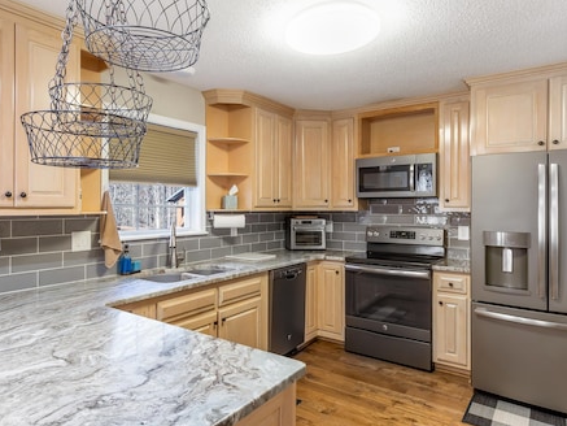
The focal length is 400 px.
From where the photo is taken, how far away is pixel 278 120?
3.91m

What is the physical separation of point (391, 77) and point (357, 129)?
0.96m

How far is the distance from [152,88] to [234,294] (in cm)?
164

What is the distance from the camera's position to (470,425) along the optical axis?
2663 mm

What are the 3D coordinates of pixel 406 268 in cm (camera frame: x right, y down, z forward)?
(101, 46, 345)

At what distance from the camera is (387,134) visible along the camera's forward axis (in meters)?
4.21

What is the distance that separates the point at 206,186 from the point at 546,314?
8.65 ft

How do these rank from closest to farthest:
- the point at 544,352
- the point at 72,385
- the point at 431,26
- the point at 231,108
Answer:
the point at 72,385
the point at 431,26
the point at 544,352
the point at 231,108

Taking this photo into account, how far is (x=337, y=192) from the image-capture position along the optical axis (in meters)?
4.16

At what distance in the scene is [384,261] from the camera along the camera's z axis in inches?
143

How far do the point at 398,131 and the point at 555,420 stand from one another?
2.60m

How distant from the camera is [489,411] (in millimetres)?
2872

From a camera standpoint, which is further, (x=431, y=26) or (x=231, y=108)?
(x=231, y=108)

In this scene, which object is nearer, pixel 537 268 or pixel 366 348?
pixel 537 268

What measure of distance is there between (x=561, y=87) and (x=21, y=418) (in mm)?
3514

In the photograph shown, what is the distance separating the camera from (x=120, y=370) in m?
1.12

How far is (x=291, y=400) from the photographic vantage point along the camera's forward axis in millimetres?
1242

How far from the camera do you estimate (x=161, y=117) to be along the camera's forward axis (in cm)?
294

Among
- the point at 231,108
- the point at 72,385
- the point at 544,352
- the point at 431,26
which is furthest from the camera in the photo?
the point at 231,108

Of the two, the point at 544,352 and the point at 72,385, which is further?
the point at 544,352

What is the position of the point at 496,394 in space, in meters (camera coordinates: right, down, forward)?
(1.50, 1.29, 3.05)

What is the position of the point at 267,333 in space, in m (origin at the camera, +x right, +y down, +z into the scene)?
(-0.14, 0.98, 3.26)

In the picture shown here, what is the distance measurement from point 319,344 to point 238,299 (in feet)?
4.64
